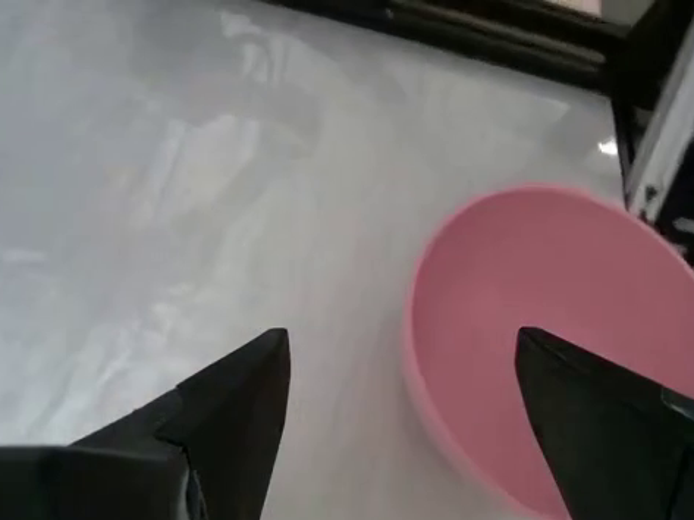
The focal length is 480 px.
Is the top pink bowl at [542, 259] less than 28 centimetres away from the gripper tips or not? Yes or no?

yes

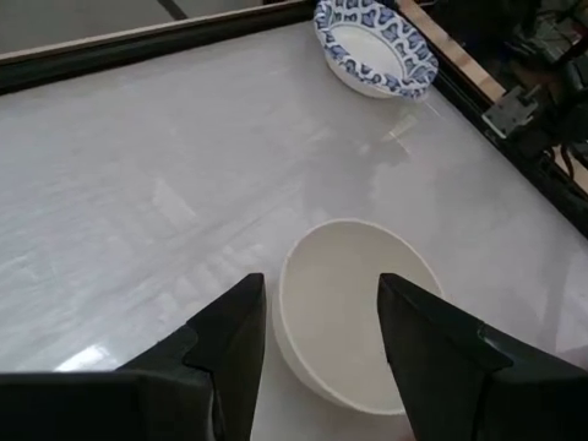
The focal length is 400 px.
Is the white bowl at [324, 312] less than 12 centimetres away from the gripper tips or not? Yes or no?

no

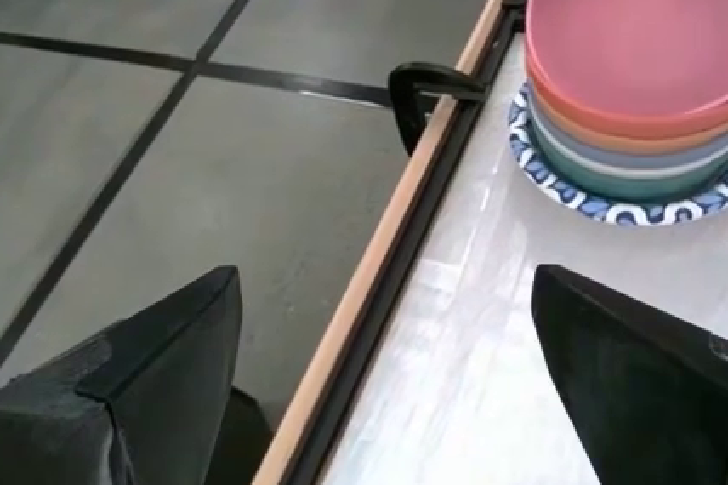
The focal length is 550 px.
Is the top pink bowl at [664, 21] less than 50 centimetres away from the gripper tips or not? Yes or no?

yes

